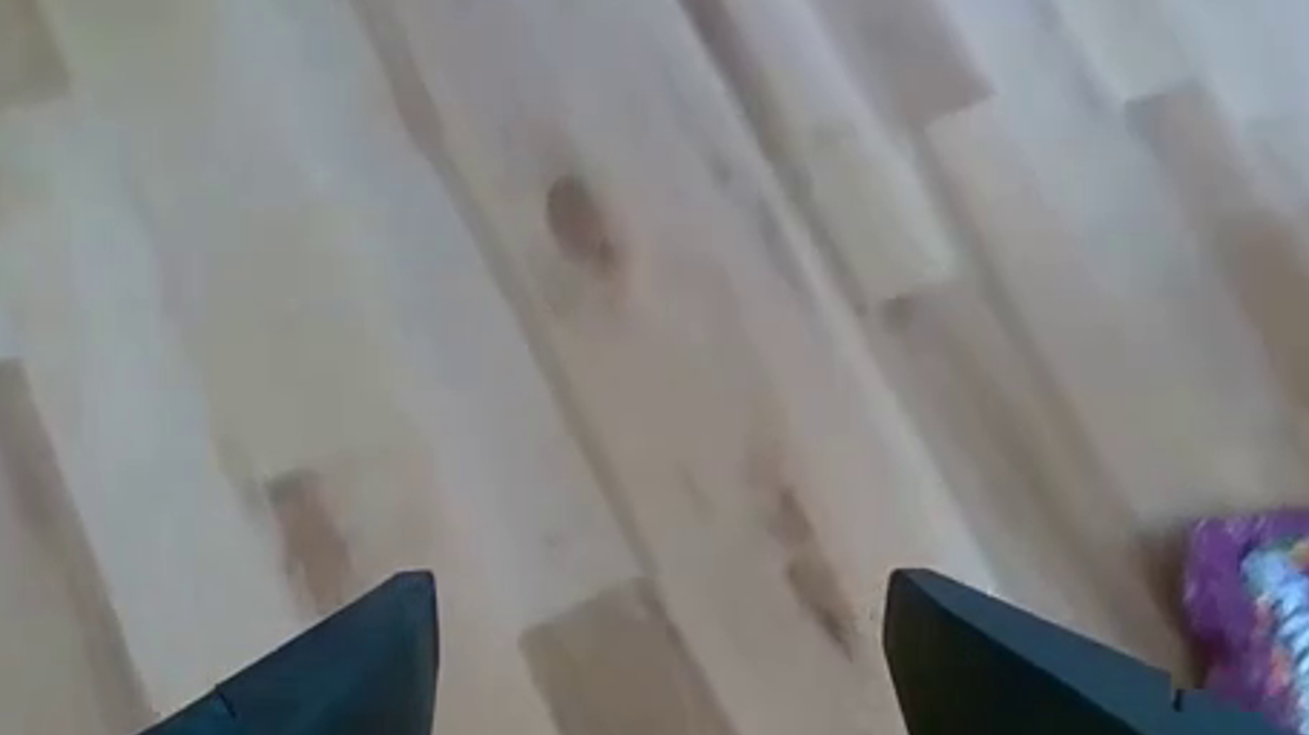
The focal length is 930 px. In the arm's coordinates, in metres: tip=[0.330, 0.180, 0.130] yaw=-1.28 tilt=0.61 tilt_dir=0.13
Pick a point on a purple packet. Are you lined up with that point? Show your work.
Purple packet: at (1284, 604)
Going straight down, the gripper lands at: (572, 648)
Error right in the picture ≈ 0.208 m
Error up in the picture ≈ 0.014 m
Picture right, in the arm's axes = (cos(yaw), sin(yaw)) = (cos(-1.28), sin(-1.28)) = (0.287, -0.958)
Picture up, in the arm's axes = (-sin(yaw), cos(yaw)) = (0.958, 0.287)
Move = error right * picture right + error up * picture up = 0.208 * (0.287, -0.958) + 0.014 * (0.958, 0.287) = (0.073, -0.195) m
Goal = tip + move = (0.330, 0.180) + (0.073, -0.195) = (0.403, -0.015) m
Distance to move = sqrt(0.073^2 + (-0.195)^2) = 0.208 m
Lined up (within 0.02 m)? 0.208 >= 0.02, so no
